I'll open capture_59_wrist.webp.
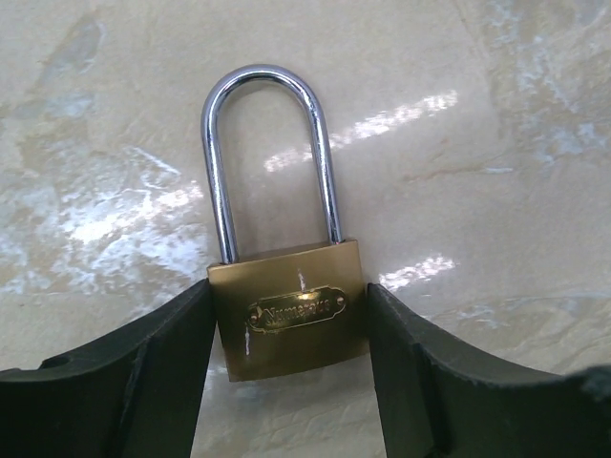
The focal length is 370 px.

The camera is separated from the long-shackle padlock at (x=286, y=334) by 13.9 centimetres.
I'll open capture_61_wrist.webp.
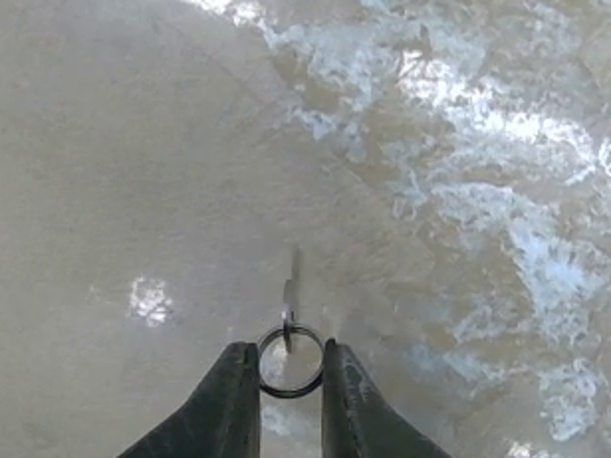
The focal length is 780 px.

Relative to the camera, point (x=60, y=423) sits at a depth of 21.4 centimetres.
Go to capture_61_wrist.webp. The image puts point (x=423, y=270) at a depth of 20.0 centimetres.
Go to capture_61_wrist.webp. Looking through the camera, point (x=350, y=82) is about 19.7 centimetres away.
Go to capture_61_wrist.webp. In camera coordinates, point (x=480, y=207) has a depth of 19.6 centimetres.
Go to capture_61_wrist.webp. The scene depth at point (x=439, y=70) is 19.4 centimetres.
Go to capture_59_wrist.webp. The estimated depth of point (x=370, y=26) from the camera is 14.2 centimetres.
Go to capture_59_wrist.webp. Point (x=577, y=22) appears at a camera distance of 14.2 centimetres.
